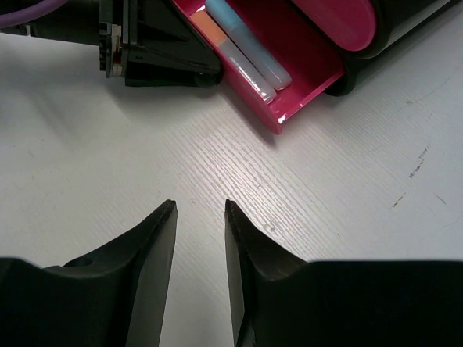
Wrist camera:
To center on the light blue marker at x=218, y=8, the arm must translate right.
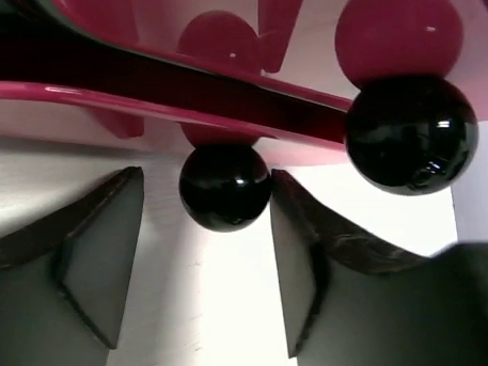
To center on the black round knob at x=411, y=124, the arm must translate right.
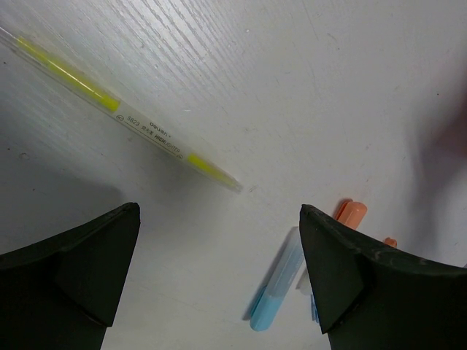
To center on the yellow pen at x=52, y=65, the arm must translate left.
